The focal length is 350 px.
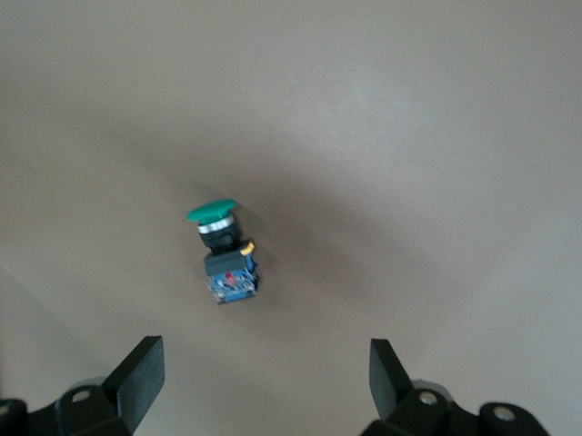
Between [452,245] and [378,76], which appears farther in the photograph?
[452,245]

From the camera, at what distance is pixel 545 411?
300mm

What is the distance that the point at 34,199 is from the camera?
30.4 cm

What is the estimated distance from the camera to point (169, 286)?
1.016ft

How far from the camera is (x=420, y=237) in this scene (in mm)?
280

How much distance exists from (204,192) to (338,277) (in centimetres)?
13.2

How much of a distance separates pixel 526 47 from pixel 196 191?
0.266m

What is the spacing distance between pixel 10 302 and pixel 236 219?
236 millimetres

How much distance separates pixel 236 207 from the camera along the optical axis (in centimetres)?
28.9

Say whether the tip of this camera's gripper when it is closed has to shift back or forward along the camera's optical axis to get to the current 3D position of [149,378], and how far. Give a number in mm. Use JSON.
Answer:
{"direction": "back", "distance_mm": 29}

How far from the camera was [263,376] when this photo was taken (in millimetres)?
319

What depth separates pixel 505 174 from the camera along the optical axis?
26.4 centimetres

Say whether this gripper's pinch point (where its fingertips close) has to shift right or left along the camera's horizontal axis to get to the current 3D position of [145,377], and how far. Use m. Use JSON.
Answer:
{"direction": "left", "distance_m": 0.045}

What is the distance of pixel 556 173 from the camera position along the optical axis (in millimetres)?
261

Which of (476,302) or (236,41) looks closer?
(236,41)

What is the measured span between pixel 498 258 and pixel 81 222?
13.79 inches

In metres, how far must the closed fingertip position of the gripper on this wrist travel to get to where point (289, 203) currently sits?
0.141

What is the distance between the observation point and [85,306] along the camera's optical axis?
32.1 cm

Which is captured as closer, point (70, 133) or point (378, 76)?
point (378, 76)

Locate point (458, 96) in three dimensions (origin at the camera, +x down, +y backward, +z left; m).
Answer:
(-0.090, -0.256, -0.121)

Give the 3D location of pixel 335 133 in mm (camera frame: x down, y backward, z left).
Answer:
(-66, -270, -32)

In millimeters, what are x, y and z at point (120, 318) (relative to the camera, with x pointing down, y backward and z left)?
(91, -320, 158)

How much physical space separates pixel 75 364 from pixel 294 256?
24.0 centimetres

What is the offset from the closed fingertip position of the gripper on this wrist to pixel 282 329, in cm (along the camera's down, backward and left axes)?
(3.7, -14.4, -0.1)

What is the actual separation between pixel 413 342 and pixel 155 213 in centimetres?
24.5
